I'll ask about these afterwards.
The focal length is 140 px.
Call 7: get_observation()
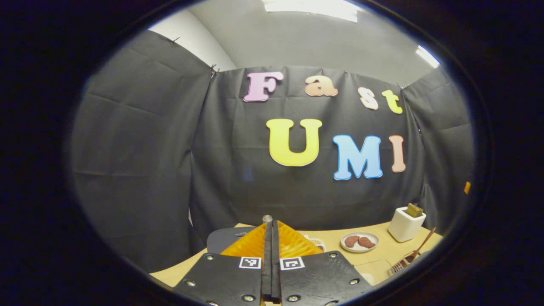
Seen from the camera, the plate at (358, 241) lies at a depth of 42 cm.
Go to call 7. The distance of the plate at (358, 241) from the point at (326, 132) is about 76 cm.
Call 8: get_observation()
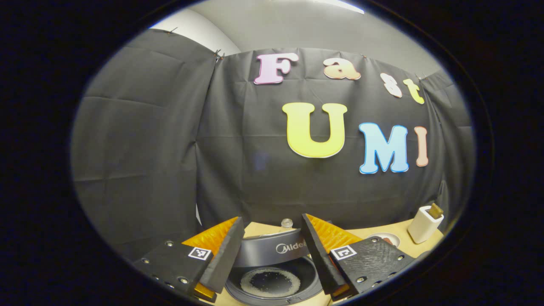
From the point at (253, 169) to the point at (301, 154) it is 27 cm.
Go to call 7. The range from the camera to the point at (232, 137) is 88 cm.
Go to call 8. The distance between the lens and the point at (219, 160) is 75 cm.
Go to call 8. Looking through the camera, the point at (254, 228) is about 65 cm away.
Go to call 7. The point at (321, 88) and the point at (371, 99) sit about 45 cm from each other.
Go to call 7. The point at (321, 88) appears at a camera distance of 88 cm.
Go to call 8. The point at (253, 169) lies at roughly 72 cm from the camera.
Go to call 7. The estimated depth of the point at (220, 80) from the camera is 102 cm.
